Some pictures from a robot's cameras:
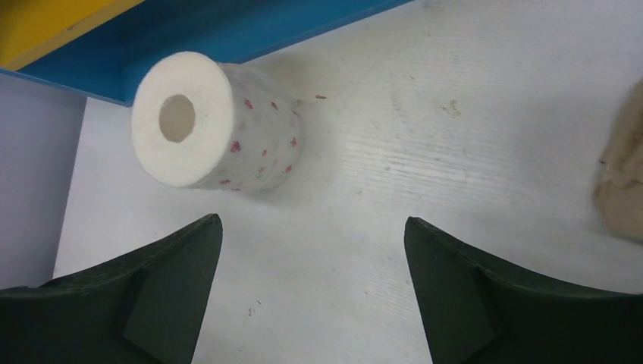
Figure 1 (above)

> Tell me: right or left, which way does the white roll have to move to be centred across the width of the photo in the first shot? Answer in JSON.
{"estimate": "right"}
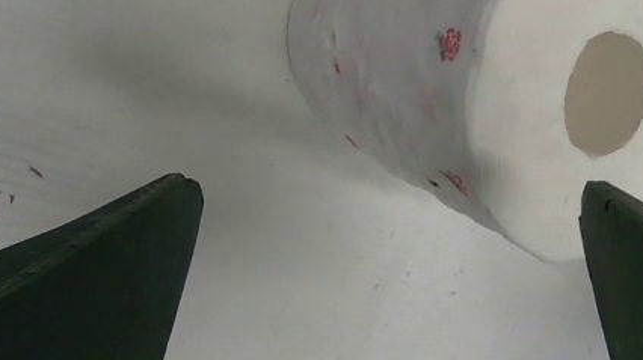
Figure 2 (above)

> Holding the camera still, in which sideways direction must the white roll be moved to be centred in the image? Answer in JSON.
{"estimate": "left"}
